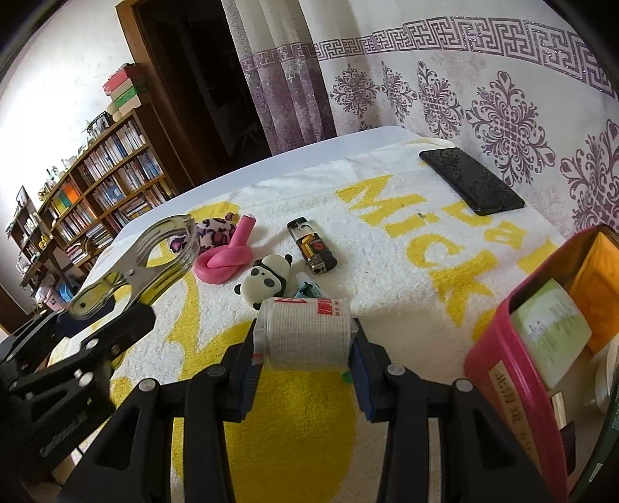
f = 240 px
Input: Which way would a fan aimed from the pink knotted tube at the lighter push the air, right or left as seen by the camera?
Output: right
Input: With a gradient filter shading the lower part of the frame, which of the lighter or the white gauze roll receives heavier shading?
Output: the white gauze roll
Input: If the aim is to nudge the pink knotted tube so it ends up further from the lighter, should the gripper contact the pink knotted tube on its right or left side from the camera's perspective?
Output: right
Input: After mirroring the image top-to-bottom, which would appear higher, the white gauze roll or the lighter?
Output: the white gauze roll
